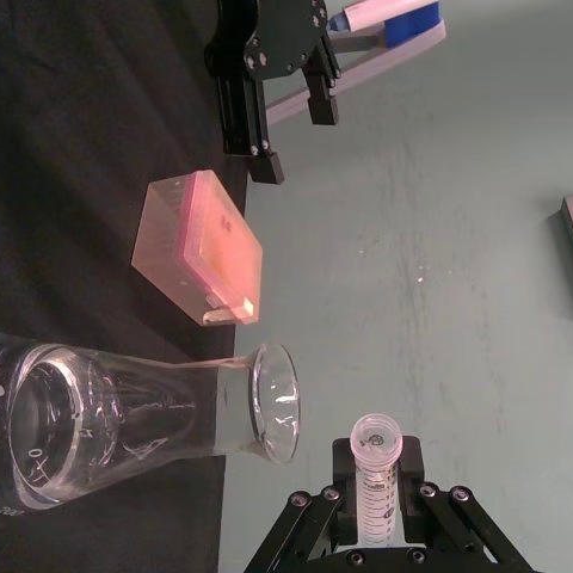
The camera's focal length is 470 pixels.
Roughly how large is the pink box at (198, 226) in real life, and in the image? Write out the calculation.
Real size: about 12.3 cm
Edge pixels: (193, 317), (202, 171)
Apparent size = sqrt((202 - 193)^2 + (317 - 171)^2) = 146 px
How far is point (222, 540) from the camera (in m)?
0.75
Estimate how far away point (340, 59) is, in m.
0.60
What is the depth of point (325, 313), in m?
0.89
